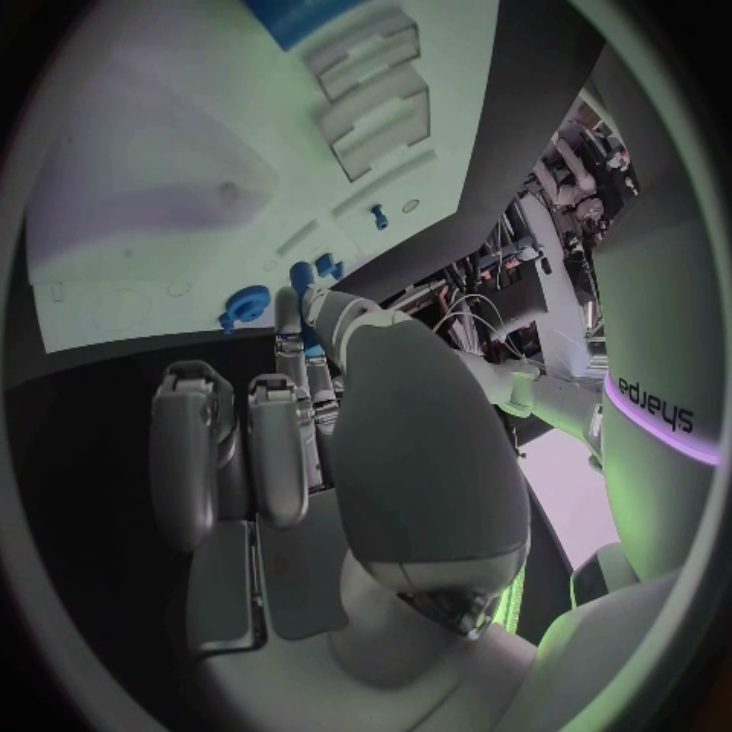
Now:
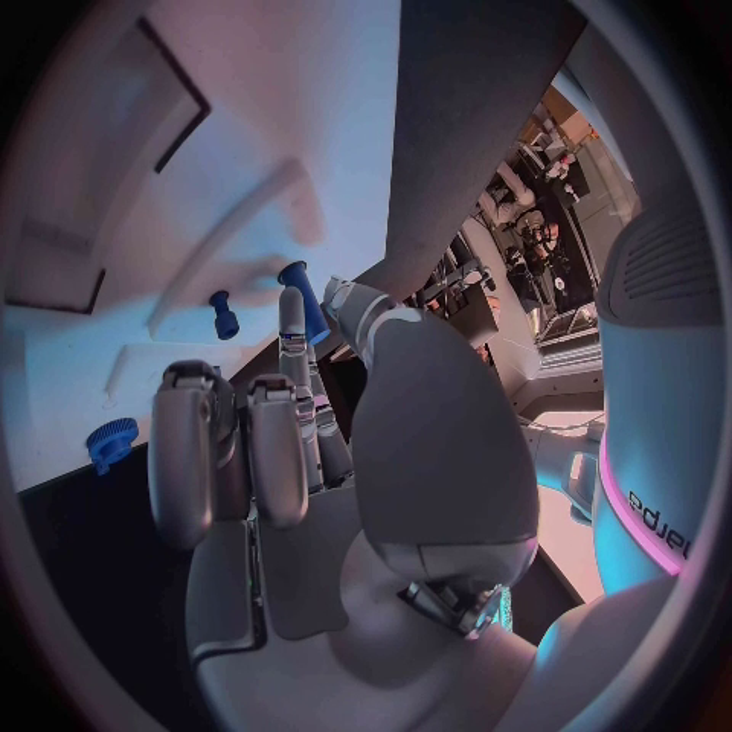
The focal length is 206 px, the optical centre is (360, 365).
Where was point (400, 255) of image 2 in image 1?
[465, 213]
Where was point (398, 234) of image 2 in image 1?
[467, 196]
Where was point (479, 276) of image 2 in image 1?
[534, 254]
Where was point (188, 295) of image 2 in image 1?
[367, 200]
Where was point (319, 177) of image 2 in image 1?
[438, 160]
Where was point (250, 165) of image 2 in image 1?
[417, 149]
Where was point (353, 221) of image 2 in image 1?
[445, 184]
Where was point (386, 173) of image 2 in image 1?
[467, 160]
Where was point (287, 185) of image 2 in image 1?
[427, 161]
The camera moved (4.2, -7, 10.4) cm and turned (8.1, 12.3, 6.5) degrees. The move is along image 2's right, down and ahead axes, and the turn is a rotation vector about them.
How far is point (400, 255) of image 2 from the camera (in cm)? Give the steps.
In image 1: (465, 213)
Lens distortion: too large to triangulate
Depth by eye: about 25.7 cm
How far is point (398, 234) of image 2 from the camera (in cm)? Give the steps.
In image 1: (467, 196)
Lens distortion: too large to triangulate
Depth by eye: about 19.8 cm
